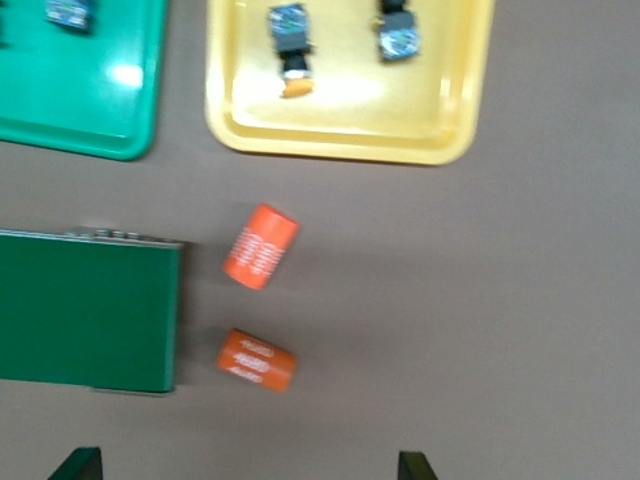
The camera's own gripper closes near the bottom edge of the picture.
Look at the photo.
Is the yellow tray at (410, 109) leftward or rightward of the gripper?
right
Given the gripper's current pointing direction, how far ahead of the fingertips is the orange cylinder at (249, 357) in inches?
approx. 14.8 inches
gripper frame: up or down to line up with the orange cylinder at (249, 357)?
down
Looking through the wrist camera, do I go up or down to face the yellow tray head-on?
up
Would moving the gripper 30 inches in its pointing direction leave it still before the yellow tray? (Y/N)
N
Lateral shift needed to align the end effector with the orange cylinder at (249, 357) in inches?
1.1 inches left
